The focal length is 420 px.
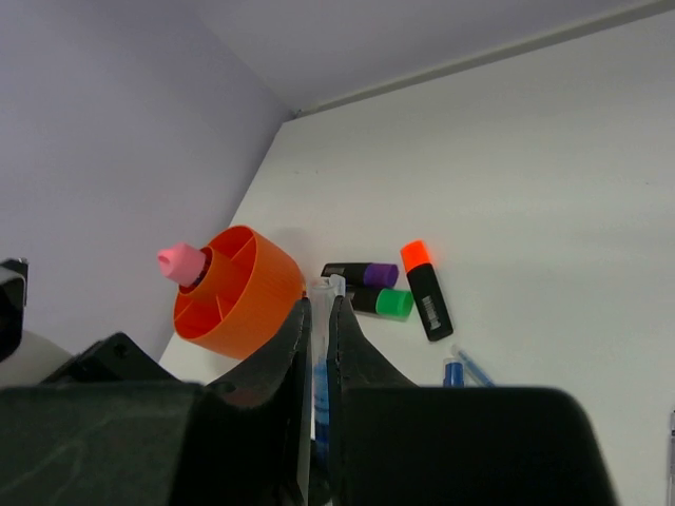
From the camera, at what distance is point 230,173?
29.79 inches

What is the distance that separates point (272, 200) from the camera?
26.86 inches

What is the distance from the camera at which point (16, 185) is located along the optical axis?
0.544 metres

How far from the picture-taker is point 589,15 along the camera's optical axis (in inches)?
17.83

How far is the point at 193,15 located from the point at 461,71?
0.463 m

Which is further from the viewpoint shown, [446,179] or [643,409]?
[446,179]

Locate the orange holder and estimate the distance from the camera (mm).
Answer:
(253, 306), 434 mm

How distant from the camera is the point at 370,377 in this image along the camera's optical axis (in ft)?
0.265

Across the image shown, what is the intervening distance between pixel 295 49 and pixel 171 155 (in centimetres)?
27.0

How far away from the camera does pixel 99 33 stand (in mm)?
600

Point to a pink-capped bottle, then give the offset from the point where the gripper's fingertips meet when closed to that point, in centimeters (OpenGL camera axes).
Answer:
(181, 260), offset (-15.8, 1.4, -28.3)

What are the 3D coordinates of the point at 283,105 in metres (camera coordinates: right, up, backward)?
(-0.112, 0.298, -0.827)

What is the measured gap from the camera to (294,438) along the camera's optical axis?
0.066 metres

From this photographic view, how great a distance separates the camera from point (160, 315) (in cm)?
68.4

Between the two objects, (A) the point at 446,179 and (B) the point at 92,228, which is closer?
(A) the point at 446,179

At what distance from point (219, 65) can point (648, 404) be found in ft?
2.476

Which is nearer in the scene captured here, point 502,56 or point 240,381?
point 240,381

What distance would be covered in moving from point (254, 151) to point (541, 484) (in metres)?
0.807

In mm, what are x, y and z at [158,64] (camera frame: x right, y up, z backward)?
(-289, 305, -660)
